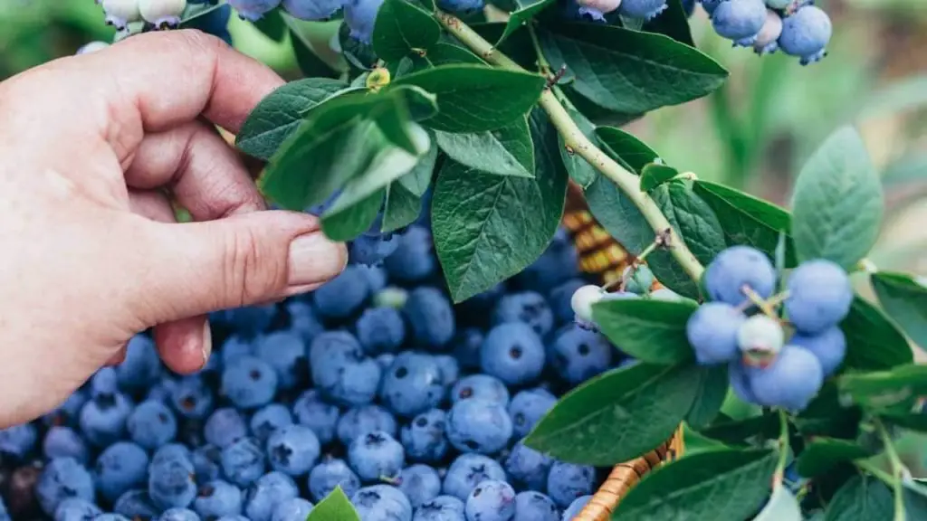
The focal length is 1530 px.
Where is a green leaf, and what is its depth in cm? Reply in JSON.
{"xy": [497, 218], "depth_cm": 39.4}
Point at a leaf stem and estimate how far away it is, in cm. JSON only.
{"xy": [581, 145], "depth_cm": 37.5}
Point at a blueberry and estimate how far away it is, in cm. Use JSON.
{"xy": [817, 296], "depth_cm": 29.8}
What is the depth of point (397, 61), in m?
0.371
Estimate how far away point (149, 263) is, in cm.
36.5
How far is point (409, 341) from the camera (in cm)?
48.4
